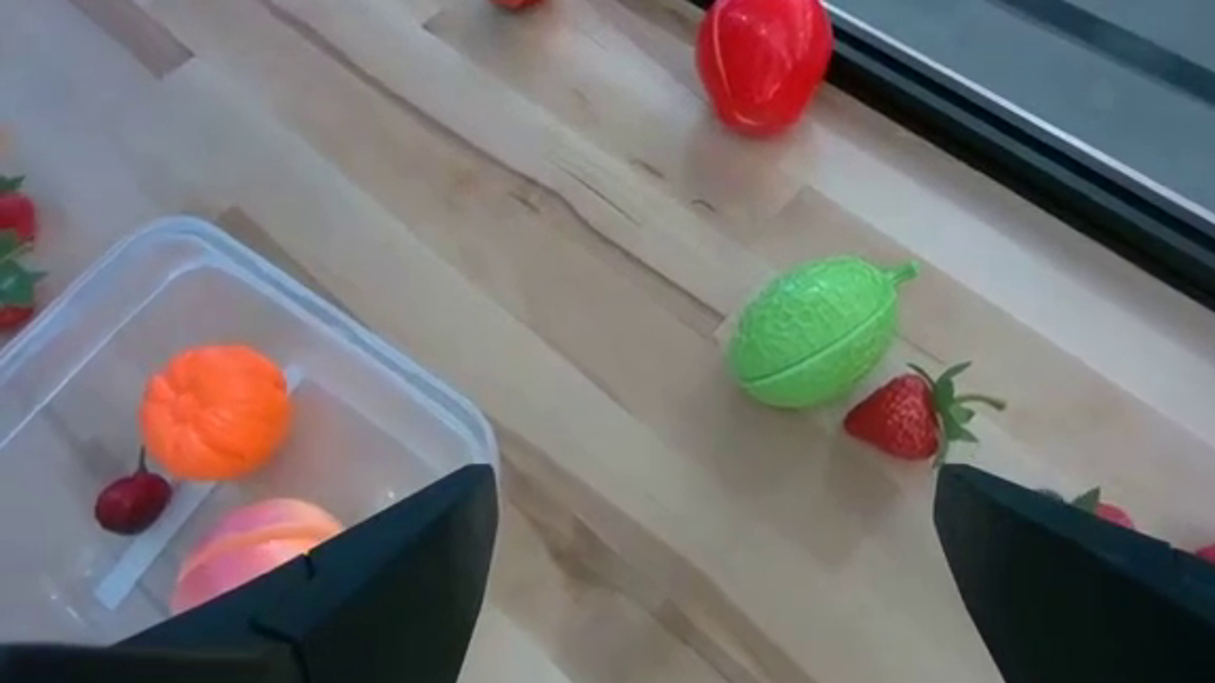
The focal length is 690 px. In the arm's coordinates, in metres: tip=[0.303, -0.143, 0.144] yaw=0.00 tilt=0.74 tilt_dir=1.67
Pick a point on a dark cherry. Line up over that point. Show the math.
Dark cherry: at (131, 500)
Where the gripper would land: (742, 584)
Error right in the picture ≈ -0.232 m
Error up in the picture ≈ 0.029 m
Picture right, in the arm's axes = (cos(yaw), sin(yaw)) = (cos(0.00), sin(0.00)) = (1.000, 0.000)
Picture up, in the arm's axes = (-sin(yaw), cos(yaw)) = (0.000, 1.000)
Move = error right · picture right + error up · picture up = -0.232 · (1.000, 0.000) + 0.029 · (0.000, 1.000) = (-0.232, 0.029) m
Goal = tip + move = (0.303, -0.143) + (-0.232, 0.029) = (0.071, -0.114) m
Length of the move = √((-0.232)² + 0.029²) = 0.234 m
Lined up before the move (within 0.02 m)? 0.234 ≥ 0.02, so no
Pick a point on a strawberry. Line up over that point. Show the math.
Strawberry: at (908, 414)
Where the gripper would land: (742, 584)
Error right in the picture ≈ 0.060 m
Error up in the picture ≈ 0.055 m
Picture right, in the arm's axes = (cos(yaw), sin(yaw)) = (cos(0.00), sin(0.00)) = (1.000, 0.000)
Picture up, in the arm's axes = (-sin(yaw), cos(yaw)) = (0.000, 1.000)
Move = error right · picture right + error up · picture up = 0.060 · (1.000, 0.000) + 0.055 · (0.000, 1.000) = (0.060, 0.055) m
Goal = tip + move = (0.303, -0.143) + (0.060, 0.055) = (0.363, -0.088) m
Length of the move = √(0.060² + 0.055²) = 0.081 m
Lined up before the move (within 0.02 m)? 0.081 ≥ 0.02, so no
